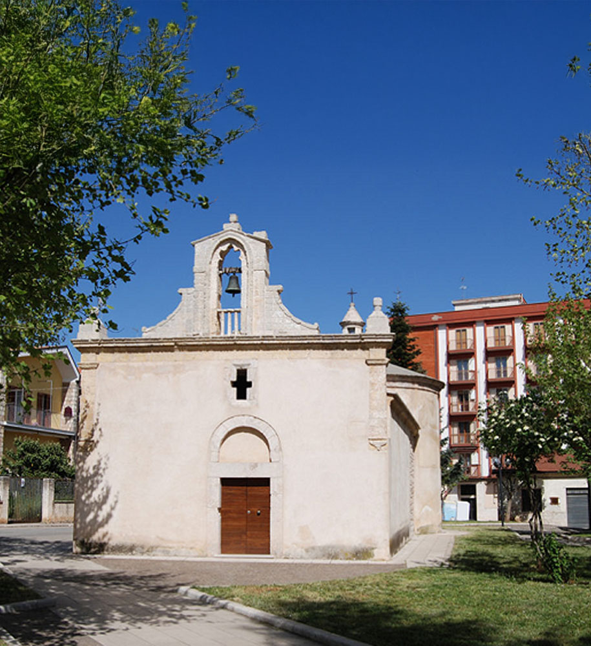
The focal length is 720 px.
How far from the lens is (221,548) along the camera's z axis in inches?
735

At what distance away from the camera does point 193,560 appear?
59.0ft

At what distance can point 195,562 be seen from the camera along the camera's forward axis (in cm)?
1762

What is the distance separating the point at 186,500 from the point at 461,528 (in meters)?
18.8

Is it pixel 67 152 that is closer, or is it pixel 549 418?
pixel 67 152

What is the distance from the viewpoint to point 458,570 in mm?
16094

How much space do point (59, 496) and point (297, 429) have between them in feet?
72.4

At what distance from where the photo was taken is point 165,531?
18.8 metres

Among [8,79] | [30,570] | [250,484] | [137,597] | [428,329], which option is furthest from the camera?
[428,329]

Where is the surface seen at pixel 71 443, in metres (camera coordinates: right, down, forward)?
(-13.83, 7.43, 44.44)

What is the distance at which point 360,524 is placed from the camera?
18.0 m

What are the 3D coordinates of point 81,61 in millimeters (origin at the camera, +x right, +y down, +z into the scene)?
(-3173, -3866, 10656)

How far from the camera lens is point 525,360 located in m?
57.7

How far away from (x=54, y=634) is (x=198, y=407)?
9.86m

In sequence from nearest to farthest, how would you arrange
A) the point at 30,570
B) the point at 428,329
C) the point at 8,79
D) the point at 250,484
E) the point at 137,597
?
the point at 8,79 < the point at 137,597 < the point at 30,570 < the point at 250,484 < the point at 428,329

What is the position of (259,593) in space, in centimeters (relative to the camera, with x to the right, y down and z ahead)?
(-62, 475, 1265)

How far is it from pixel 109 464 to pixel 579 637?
43.8 feet

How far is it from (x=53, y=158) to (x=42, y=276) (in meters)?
1.79

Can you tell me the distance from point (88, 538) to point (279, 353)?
7023mm

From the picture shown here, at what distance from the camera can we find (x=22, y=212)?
1008cm

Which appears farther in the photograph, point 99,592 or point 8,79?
point 99,592

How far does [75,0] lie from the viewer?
1059 centimetres

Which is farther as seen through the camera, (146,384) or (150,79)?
(146,384)
